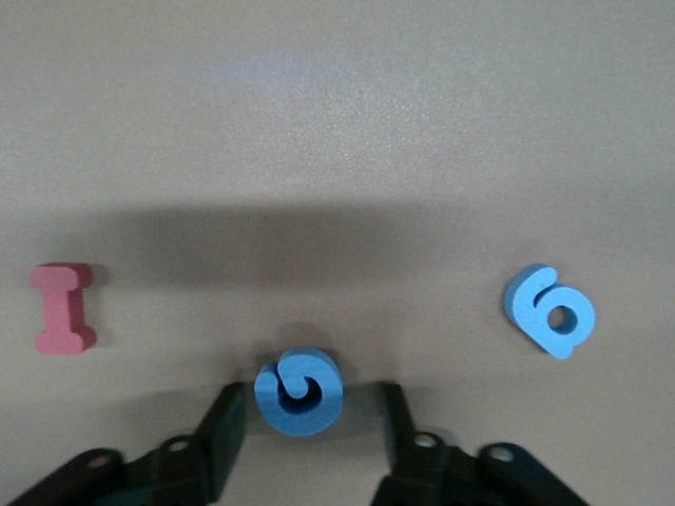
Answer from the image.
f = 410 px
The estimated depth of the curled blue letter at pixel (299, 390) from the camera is 15 centimeters.
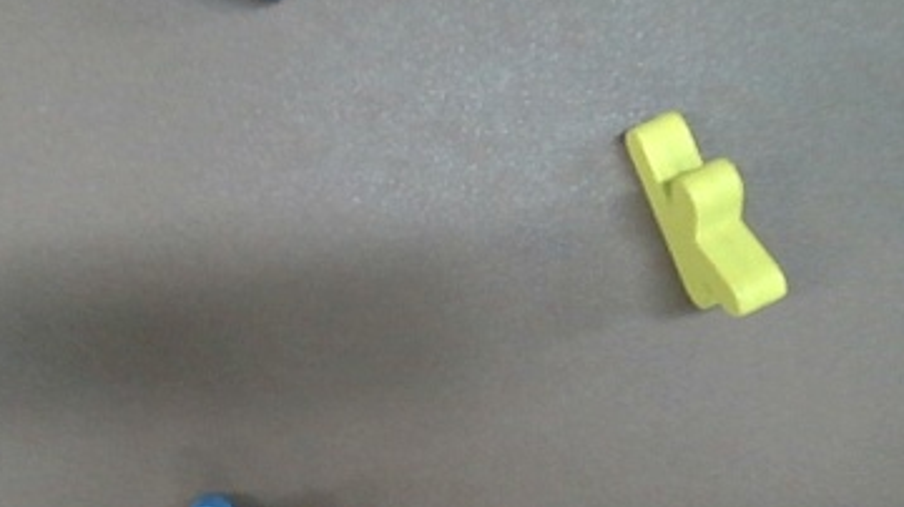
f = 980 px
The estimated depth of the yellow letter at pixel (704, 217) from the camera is 15 centimeters.
